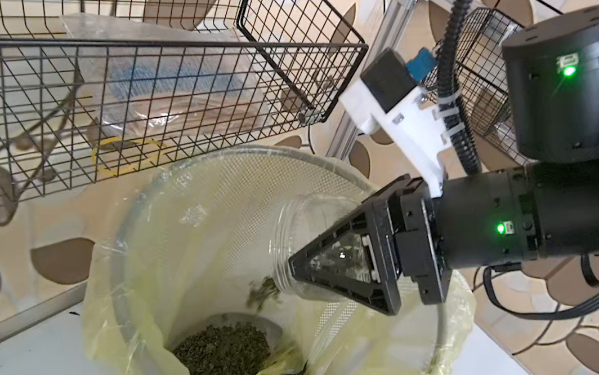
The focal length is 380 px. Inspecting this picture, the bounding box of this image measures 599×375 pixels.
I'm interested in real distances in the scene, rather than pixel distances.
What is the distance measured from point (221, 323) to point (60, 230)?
0.716 ft

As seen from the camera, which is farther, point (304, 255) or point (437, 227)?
point (304, 255)

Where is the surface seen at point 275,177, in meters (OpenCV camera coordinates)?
(-0.023, -0.008, 0.393)

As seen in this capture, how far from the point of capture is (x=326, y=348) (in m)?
0.45

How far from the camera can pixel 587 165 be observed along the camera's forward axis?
0.674 ft

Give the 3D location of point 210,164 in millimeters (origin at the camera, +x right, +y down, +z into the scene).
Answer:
(-78, -18, 345)

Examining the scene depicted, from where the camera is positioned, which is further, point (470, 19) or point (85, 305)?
point (470, 19)

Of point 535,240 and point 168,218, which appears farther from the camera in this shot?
point 168,218

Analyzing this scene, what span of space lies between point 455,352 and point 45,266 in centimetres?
47.1

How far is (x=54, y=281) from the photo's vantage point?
1.635 feet

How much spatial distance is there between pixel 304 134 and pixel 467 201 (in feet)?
1.70

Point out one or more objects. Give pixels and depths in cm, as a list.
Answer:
- bin [228,356]: 48.6 cm

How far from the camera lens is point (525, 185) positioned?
230mm

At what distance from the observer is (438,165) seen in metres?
0.25

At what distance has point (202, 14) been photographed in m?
0.42

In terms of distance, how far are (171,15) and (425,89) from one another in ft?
0.88

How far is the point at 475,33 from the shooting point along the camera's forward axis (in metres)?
0.58

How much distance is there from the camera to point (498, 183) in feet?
0.78
